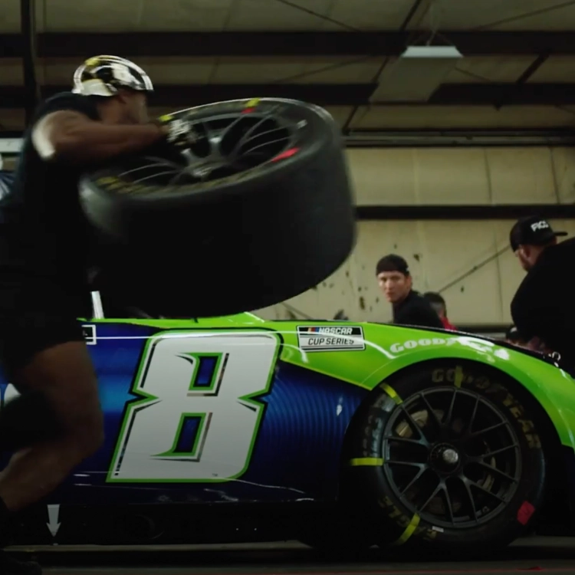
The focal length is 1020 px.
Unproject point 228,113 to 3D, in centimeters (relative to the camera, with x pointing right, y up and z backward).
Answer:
(-14, 42, -248)

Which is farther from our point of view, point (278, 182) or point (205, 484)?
point (205, 484)

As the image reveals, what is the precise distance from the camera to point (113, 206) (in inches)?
82.6

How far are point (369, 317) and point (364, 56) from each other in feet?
10.8

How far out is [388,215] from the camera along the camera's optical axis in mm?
12945

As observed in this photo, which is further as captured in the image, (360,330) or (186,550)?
(186,550)

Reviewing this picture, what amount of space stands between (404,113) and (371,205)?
4.00 feet

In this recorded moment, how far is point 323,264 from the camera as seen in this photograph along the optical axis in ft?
7.05

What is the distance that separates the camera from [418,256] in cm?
1295

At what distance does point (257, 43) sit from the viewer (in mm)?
10289

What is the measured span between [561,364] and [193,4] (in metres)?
6.29

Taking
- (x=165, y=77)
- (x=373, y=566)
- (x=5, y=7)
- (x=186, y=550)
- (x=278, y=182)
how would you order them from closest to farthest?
(x=278, y=182) < (x=373, y=566) < (x=186, y=550) < (x=5, y=7) < (x=165, y=77)

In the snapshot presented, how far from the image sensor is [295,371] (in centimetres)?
379

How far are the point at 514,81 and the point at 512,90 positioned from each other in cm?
11

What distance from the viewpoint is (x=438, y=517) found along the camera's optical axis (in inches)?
149

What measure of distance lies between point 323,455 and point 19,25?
726 cm

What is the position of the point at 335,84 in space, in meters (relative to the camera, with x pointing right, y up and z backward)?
(0.55, 2.33, -11.73)

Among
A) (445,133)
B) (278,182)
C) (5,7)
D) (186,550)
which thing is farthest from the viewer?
(445,133)

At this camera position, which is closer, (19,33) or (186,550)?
(186,550)

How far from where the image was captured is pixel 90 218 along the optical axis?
2195 mm

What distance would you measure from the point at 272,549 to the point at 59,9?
6.43m

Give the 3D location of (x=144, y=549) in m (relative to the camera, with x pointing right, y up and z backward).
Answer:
(-0.67, -1.22, -4.76)

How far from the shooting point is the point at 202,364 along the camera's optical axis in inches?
148
